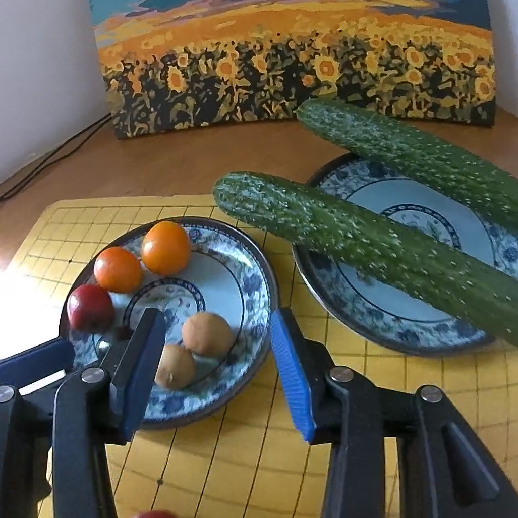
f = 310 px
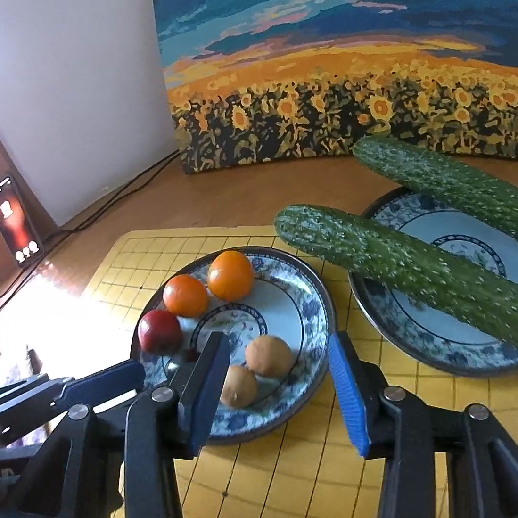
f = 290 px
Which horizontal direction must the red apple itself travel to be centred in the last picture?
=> right
